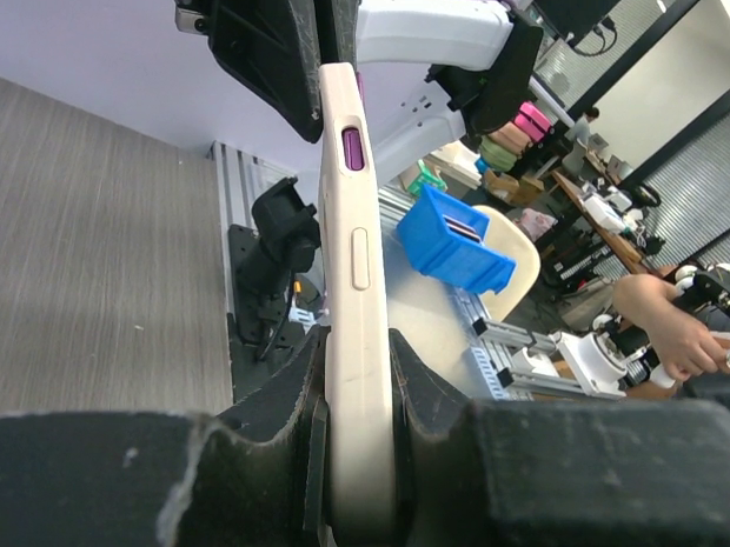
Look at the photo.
Which is at a greater distance from the camera, the point at column 419, row 415 or the point at column 53, row 255?
Answer:
The point at column 53, row 255
How much distance lies between the point at column 619, row 160 and the point at column 53, row 255, point to point? Round it.
Answer:
About 205 inches
Range to the point at column 619, row 160? Round it.
Answer:
About 182 inches
Depth-wise, how much farther is the point at column 121, row 273 than the point at column 273, row 394? Round it.
Answer:
About 16 inches
Checking: how far is the point at column 236, row 186 from my camera right now? Round it.
Answer:
About 29 inches
